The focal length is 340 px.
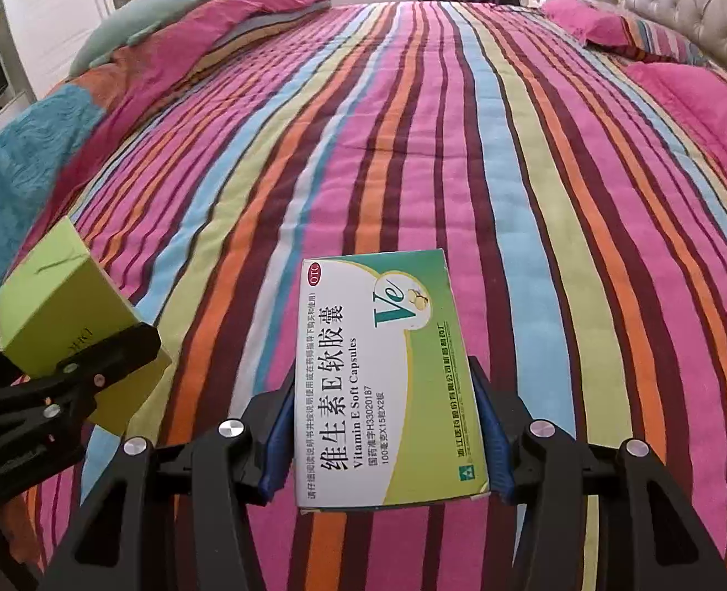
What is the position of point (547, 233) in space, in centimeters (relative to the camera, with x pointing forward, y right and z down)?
(20.9, 12.9, -4.3)

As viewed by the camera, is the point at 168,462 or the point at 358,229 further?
the point at 358,229

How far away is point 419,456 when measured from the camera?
81mm

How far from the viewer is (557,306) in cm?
17.8

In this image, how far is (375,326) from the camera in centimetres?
10.3

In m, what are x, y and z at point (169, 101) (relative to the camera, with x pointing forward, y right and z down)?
(0.501, -0.388, -0.367)

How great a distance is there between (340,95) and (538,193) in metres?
0.275

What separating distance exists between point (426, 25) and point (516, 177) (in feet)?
2.085

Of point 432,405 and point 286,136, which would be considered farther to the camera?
point 286,136

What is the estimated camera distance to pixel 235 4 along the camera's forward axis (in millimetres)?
542

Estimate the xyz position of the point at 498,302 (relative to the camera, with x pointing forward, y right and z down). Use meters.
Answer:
(0.187, 0.078, 0.005)

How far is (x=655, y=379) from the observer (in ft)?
0.459

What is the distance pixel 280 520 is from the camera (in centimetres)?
14.0

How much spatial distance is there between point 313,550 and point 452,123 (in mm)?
361

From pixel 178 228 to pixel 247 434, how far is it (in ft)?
0.857

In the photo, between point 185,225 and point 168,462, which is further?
point 185,225

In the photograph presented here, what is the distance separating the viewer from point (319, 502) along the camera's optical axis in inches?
3.01

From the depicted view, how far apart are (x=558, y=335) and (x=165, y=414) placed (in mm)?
243

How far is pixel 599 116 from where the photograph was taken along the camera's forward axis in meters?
0.297

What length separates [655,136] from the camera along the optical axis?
0.881ft

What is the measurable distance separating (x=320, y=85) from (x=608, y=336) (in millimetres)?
446

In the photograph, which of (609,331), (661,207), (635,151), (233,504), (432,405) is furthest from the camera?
(635,151)

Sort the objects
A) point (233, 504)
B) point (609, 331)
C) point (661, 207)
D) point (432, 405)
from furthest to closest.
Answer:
point (661, 207) → point (609, 331) → point (432, 405) → point (233, 504)
